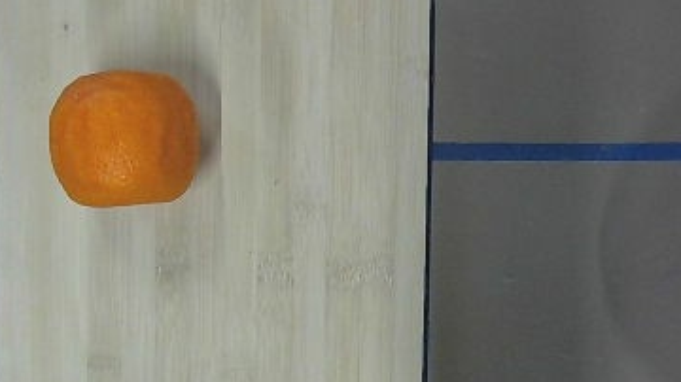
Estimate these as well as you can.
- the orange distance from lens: 413 mm
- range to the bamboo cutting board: 496 mm
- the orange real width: 71 mm
